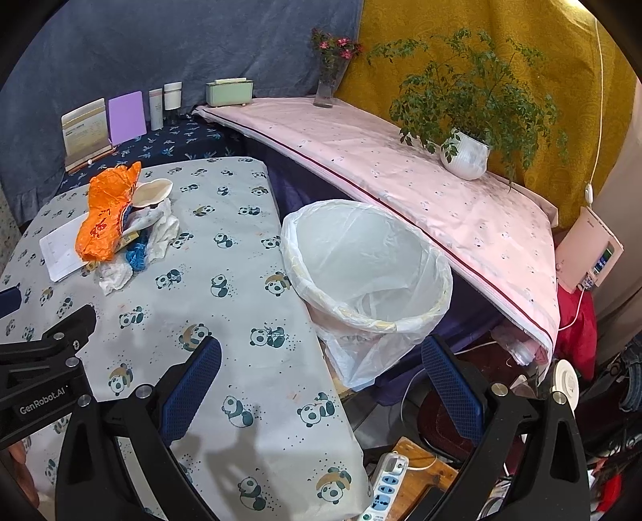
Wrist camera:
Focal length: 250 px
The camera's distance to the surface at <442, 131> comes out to 0.600 m.
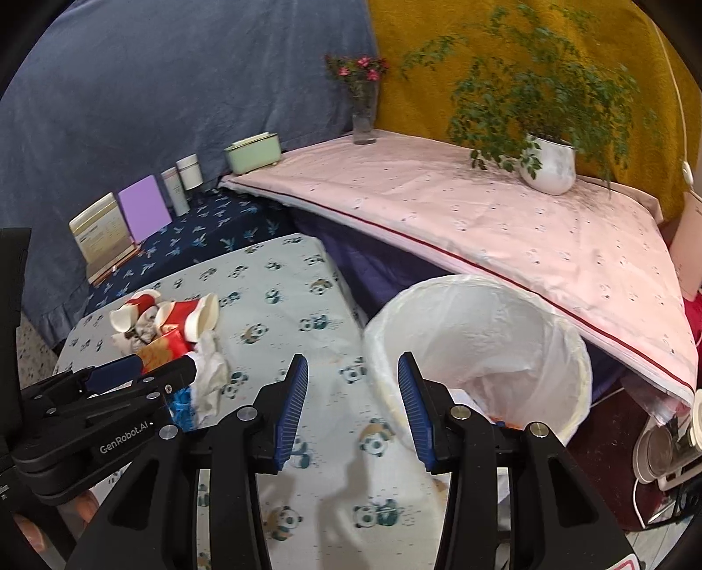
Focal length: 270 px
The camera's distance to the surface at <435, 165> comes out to 0.672 m.
